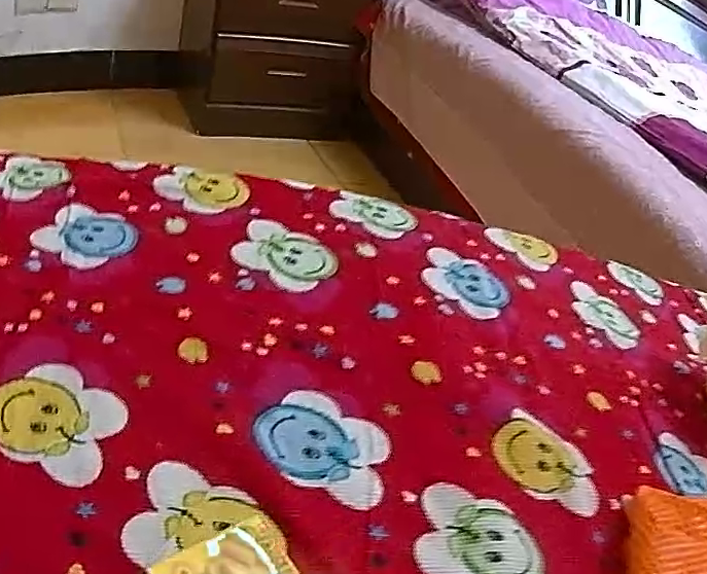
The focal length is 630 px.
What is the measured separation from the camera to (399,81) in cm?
145.8

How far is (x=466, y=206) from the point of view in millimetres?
1285

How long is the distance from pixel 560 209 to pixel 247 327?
945 millimetres

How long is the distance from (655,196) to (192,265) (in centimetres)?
86.2

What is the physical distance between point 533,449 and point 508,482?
1.9 cm

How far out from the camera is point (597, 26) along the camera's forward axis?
1609 mm

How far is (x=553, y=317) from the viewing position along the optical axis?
0.259m

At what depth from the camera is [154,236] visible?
0.227 m

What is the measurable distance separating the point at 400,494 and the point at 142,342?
88 mm

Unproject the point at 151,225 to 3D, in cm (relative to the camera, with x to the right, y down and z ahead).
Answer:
(-7.5, -2.5, 23.1)

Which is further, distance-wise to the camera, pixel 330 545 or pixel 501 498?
pixel 501 498

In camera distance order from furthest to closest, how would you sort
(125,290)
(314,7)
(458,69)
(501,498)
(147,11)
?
(147,11) > (314,7) > (458,69) > (125,290) > (501,498)

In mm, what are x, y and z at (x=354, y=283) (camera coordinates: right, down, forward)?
(0, -1, 233)

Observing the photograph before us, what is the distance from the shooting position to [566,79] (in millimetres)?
1234

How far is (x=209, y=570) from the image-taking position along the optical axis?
100 mm

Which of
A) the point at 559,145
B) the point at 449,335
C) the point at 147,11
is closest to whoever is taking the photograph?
the point at 449,335

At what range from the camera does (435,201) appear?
54.91 inches

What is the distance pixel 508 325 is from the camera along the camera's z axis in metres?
0.243

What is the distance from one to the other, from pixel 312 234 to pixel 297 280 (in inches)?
1.28

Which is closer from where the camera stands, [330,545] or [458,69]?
[330,545]

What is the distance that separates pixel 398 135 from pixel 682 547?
140.8 cm

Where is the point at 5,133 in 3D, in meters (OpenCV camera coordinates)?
(-0.846, -0.438, 1.408)

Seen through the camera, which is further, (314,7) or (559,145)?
(314,7)
